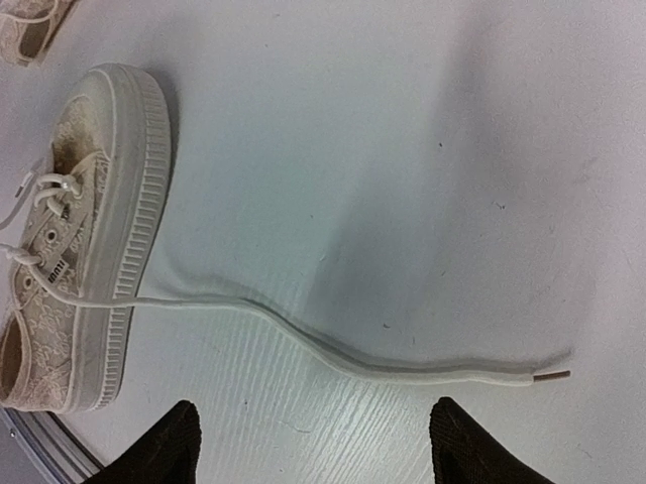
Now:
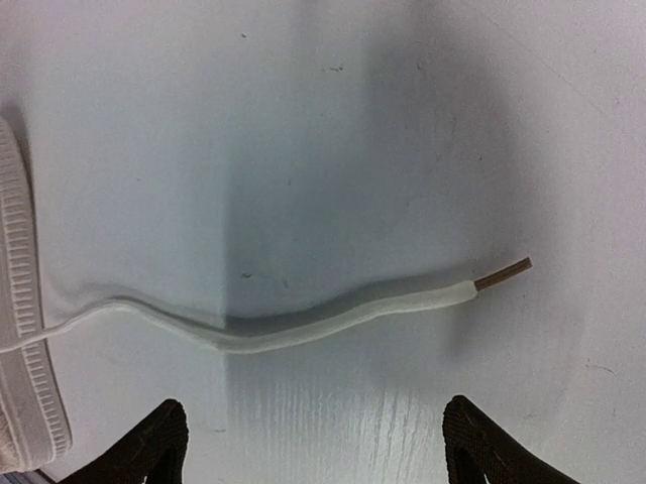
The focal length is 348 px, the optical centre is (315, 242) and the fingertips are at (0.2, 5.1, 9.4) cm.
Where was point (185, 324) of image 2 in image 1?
[316, 344]
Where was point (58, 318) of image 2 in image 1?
[161, 291]
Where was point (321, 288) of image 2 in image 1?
[437, 351]
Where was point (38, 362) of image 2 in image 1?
[120, 322]
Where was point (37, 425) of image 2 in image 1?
[96, 377]
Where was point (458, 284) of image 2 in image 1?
[524, 374]
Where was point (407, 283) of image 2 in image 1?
[494, 364]
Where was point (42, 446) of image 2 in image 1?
[92, 396]
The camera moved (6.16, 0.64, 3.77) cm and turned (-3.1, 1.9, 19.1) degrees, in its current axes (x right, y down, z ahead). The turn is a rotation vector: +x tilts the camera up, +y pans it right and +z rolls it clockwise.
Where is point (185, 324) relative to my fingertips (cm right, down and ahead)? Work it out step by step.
Match in image 1: (316, 344)
Lens distortion: small
Without the rotation = (316, 344) rotated by (3.1, -1.9, -19.1) degrees = (334, 320)
Parallax in x = 334 - 185 = 149 px
Pixels from centre = 334 - 315 = 19 px
Depth = (focal length * move right - pixels from centre * move ahead) / parallax = (348 * 6.16 - 19 * 3.77) / 149 = (2143.68 - 71.63) / 149 = 2072.05 / 149 = 13.9 cm
Right of the camera ≈ -5.6 cm
Down from the camera ≈ 3.5 cm
Offset = (right, down, depth) - fingertips = (-5.6, 3.5, 13.9) - (0.2, 5.1, 9.4) = (-5.8, -1.6, 4.5) cm
If I closed now, would that point be between the fingertips? no
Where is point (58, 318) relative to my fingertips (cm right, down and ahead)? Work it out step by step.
Match in image 1: (161, 291)
Lens distortion: too large to triangulate
Depth ≈ 16.2 cm
Right of the camera ≈ -15.1 cm
Down from the camera ≈ 4.4 cm
Offset = (right, down, depth) - fingertips = (-15.1, 4.4, 16.2) - (0.2, 5.1, 9.4) = (-15.3, -0.7, 6.8) cm
If I closed now, would that point be between the fingertips? no
